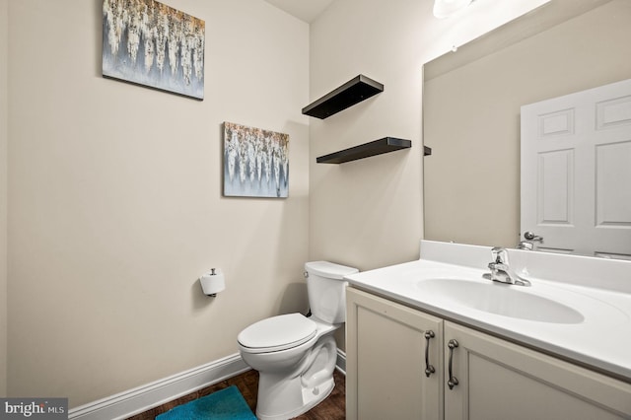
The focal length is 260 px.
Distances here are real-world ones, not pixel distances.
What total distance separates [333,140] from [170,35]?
1172mm

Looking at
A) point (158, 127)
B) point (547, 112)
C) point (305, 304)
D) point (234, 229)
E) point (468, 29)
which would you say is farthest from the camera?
point (305, 304)

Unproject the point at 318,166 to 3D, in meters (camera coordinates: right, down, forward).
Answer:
(0.03, -0.34, 2.05)

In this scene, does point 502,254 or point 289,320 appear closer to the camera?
point 502,254

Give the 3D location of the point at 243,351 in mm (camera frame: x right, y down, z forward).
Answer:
(-364, 711, 1313)

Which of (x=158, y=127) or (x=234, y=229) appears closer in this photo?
(x=158, y=127)

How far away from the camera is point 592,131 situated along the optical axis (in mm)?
884

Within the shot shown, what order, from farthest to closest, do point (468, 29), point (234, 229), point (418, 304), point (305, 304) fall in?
1. point (305, 304)
2. point (234, 229)
3. point (468, 29)
4. point (418, 304)

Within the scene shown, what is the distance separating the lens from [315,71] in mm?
2105

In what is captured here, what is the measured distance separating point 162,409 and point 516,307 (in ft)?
6.04

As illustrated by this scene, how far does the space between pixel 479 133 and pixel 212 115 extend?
1.52 metres

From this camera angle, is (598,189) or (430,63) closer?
(598,189)

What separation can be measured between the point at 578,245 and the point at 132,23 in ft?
7.46

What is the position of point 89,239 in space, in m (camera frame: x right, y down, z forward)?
(-1.16, 0.15, 1.34)

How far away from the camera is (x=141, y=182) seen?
1.47 metres

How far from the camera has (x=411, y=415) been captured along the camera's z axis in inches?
33.1

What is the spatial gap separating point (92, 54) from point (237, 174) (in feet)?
3.05

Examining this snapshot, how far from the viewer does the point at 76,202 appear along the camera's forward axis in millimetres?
1307

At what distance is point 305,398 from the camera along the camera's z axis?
4.86 feet

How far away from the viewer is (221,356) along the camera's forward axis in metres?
1.74

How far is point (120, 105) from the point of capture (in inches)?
55.4

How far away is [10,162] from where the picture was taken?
1.18 metres

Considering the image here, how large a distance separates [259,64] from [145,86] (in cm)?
79
